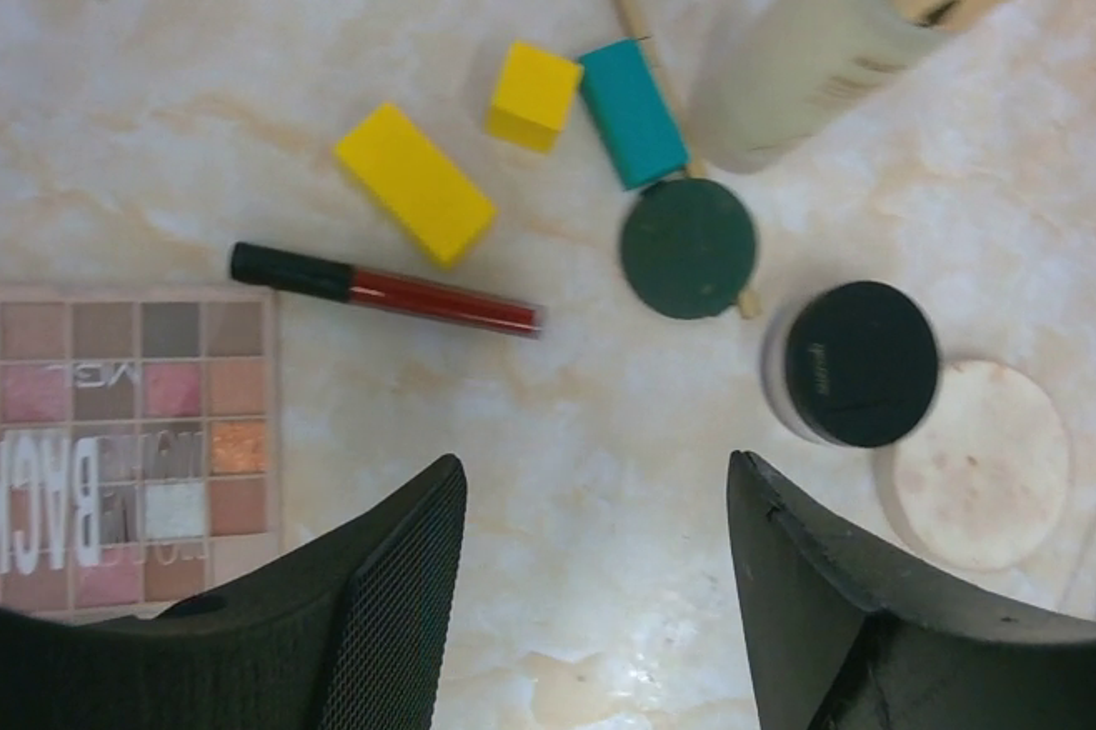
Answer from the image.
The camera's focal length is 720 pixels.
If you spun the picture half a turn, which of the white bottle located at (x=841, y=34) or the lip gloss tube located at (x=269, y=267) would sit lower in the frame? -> the white bottle
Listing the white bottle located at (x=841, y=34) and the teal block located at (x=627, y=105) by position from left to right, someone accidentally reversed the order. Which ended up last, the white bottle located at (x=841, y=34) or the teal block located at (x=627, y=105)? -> the teal block
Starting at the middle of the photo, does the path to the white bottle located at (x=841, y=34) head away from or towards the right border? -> towards
